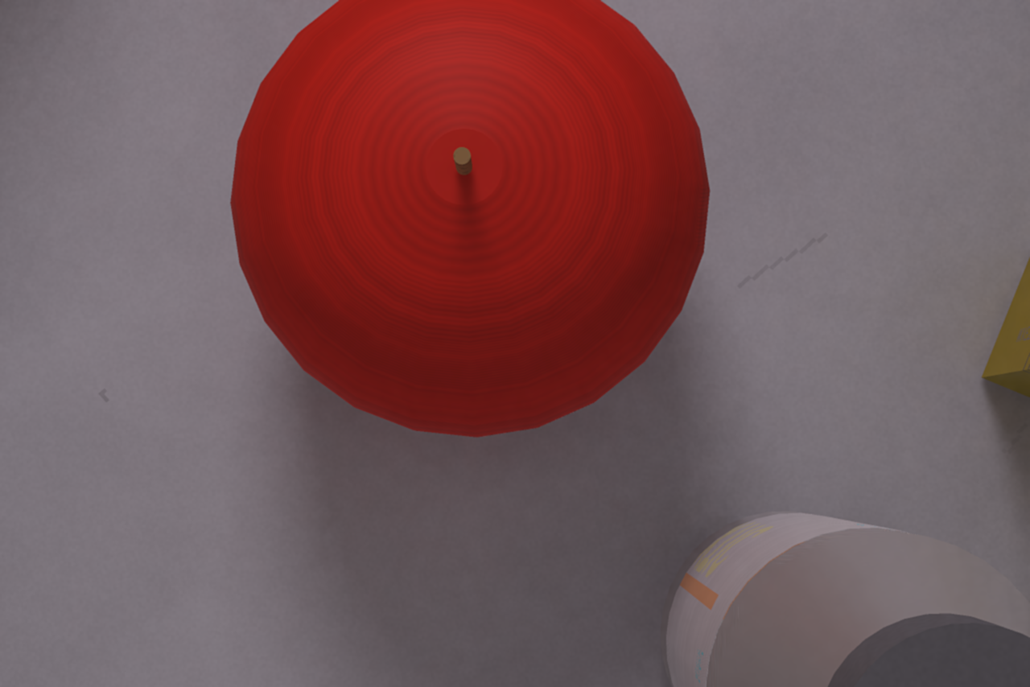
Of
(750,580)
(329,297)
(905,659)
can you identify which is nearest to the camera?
(905,659)

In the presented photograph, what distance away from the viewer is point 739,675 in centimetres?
24.3

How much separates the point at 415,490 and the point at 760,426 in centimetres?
6.6

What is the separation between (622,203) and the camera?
0.937 ft

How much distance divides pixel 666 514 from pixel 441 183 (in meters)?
0.098

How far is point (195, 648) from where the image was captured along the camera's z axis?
34.9cm

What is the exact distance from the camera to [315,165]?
28.5 centimetres

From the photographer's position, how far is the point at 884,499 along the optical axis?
0.350 m

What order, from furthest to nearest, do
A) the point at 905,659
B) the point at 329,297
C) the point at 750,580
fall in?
the point at 329,297 → the point at 750,580 → the point at 905,659

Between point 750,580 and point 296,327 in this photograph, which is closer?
point 750,580

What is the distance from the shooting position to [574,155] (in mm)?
282

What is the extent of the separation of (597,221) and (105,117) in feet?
0.386

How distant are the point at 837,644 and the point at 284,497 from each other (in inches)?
5.89

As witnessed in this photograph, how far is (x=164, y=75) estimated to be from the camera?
356 mm

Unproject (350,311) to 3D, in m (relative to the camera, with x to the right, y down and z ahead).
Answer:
(-0.025, -0.005, 0.287)

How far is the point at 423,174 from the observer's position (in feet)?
0.918

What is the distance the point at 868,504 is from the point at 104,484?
0.143 m

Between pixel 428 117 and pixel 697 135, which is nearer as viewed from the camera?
pixel 428 117

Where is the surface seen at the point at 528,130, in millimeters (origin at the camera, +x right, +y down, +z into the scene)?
(2, -32, 281)

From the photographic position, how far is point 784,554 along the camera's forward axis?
26.2 centimetres

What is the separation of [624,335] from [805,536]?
4.6 centimetres

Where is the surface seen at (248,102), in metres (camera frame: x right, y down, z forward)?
(-0.051, -0.046, 0.355)
